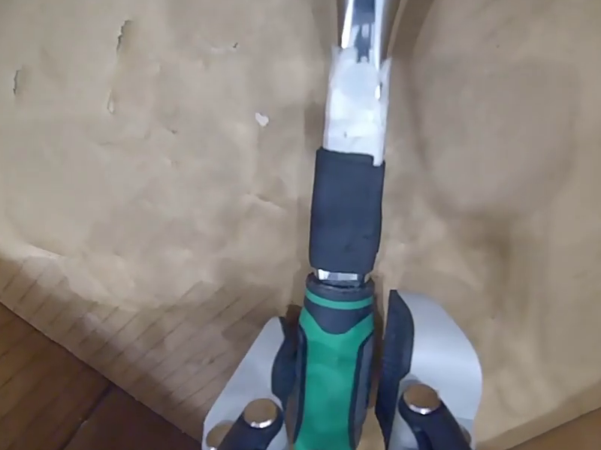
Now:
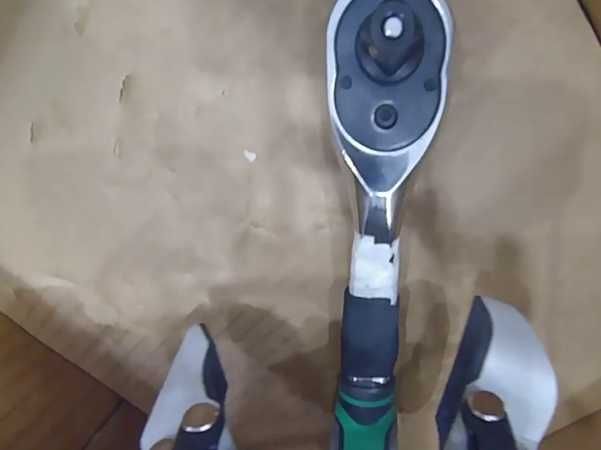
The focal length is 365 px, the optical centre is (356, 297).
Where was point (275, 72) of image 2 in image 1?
[295, 26]
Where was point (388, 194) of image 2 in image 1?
moved
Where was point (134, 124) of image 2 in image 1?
[132, 78]
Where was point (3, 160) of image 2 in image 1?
out of view
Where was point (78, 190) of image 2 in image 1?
[66, 150]
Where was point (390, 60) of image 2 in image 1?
moved
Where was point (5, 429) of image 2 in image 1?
out of view
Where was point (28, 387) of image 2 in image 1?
[6, 366]
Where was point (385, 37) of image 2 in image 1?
moved
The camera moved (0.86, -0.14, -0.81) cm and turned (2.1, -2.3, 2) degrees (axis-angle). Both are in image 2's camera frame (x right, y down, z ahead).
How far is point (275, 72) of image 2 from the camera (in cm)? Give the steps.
Match in image 1: (295, 26)
Lens distortion: too large to triangulate
Estimated depth ≈ 9.9 cm
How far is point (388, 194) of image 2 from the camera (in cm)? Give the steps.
Match in image 1: it moved, so can't triangulate
Estimated depth ≈ 9.7 cm
